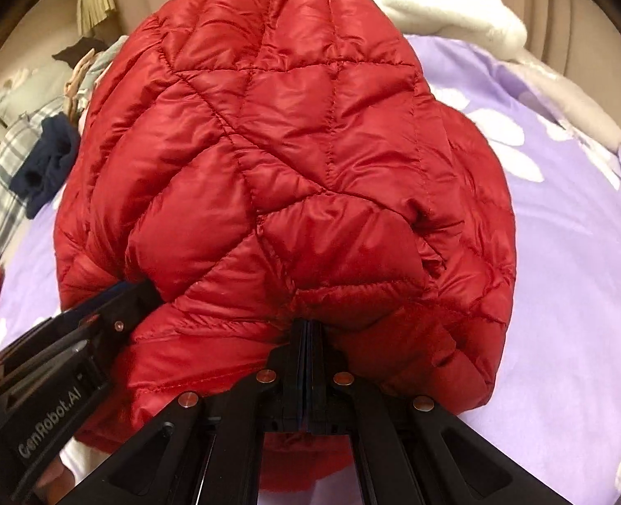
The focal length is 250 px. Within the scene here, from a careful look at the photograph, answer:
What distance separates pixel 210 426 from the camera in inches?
2.33

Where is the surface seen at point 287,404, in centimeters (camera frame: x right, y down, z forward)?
(-0.7, 4.5, 6.6)

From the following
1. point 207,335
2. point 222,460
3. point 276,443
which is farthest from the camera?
point 207,335

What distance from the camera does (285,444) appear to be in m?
0.07

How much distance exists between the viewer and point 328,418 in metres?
0.06

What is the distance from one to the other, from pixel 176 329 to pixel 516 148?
0.28 m

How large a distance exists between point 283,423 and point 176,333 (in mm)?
68

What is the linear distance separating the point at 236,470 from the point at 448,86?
0.36 meters

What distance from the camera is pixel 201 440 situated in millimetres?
54

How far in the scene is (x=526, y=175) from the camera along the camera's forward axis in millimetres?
138

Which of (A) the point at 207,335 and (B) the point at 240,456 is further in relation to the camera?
(A) the point at 207,335

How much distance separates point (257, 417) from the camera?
0.196 ft

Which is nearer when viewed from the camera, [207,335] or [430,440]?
[430,440]

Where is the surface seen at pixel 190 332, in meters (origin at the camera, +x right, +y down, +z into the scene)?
(-0.054, 0.035, 0.102)

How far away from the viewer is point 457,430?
1.92 inches

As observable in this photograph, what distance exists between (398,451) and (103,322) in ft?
0.42

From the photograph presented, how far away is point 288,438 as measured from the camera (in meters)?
0.07
